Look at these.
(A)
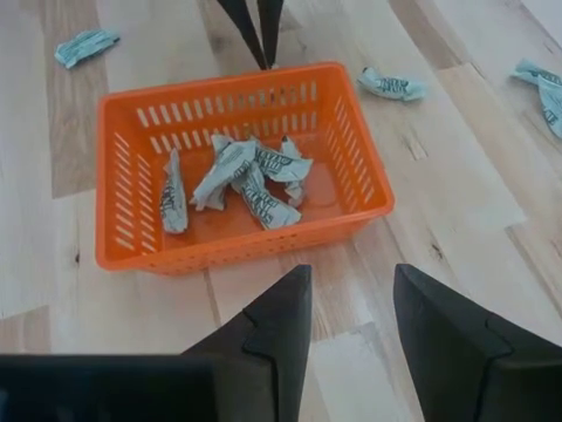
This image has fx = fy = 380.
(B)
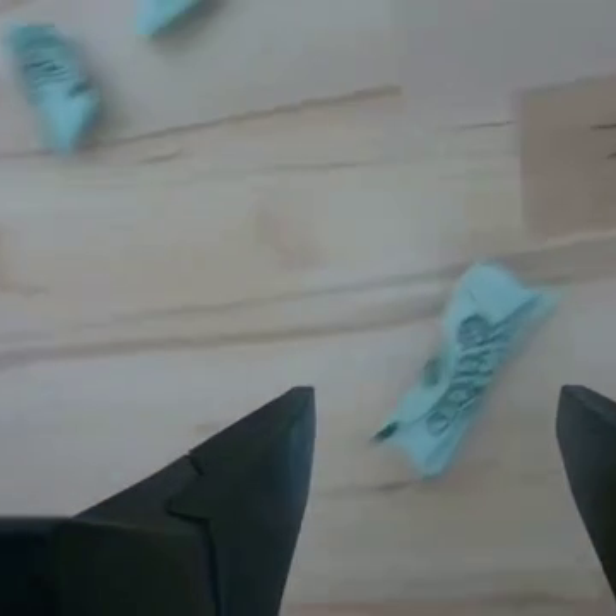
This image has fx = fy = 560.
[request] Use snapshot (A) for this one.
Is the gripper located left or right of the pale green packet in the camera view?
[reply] left
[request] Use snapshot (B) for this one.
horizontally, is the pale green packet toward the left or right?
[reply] right
